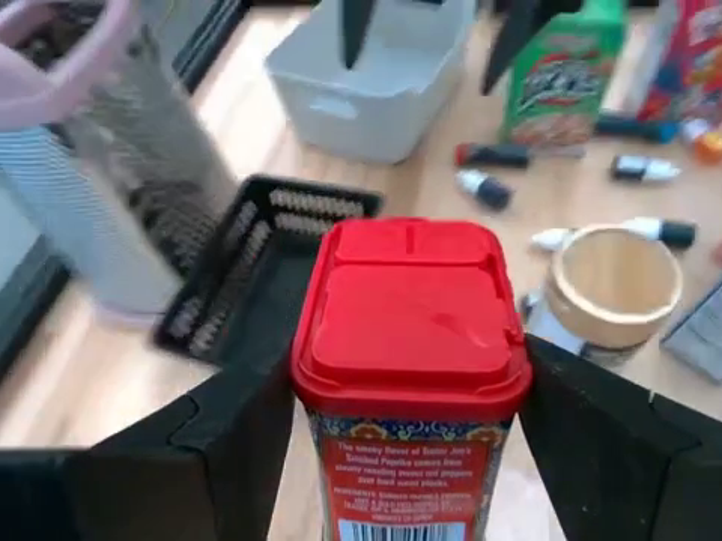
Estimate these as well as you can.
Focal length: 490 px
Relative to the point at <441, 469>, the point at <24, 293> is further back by 11.5 in.
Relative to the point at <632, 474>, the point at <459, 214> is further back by 13.5 in.
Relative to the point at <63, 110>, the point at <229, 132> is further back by 10.3 in.
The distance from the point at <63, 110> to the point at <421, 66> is 15.1 in.
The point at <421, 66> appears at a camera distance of 20.8 in.
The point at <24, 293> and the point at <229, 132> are 9.4 in apart.
